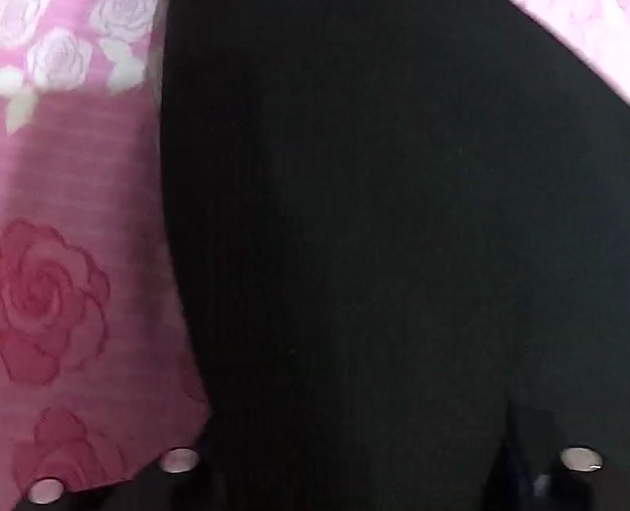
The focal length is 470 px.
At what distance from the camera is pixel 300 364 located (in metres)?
0.088

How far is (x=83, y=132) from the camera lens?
12.3 cm

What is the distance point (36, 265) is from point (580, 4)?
1.317 ft

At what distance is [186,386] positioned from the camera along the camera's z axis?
0.125 m

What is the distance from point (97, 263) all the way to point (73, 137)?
3.7 cm

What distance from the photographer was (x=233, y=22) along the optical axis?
10.9 cm

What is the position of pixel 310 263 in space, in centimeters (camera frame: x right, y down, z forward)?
(-0.1, 0.2, 9.8)

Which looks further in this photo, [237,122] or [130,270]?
[130,270]

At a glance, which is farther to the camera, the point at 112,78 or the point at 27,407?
the point at 112,78

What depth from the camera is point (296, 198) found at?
0.101 metres

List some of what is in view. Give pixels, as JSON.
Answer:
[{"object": "black pants", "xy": [399, 214]}]

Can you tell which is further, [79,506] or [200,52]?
[200,52]

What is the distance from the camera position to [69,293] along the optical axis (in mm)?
115

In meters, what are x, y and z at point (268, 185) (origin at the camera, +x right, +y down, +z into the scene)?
(-0.010, -0.015, 0.100)

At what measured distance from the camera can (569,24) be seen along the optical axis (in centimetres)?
28.1

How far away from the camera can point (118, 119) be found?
129mm

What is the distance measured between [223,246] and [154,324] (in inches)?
1.70
